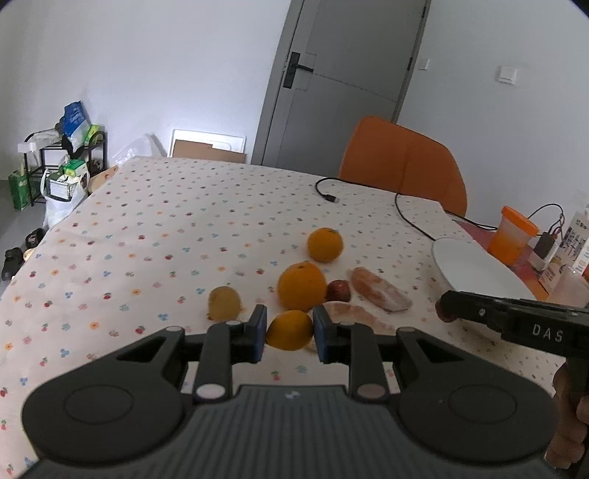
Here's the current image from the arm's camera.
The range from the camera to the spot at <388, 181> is 77.1 cm.
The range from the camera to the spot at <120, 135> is 140.6 cm.
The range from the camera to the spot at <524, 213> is 76.3 cm.
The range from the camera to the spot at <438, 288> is 30.6 cm.
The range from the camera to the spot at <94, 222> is 25.2 cm.
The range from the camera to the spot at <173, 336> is 8.8 cm.
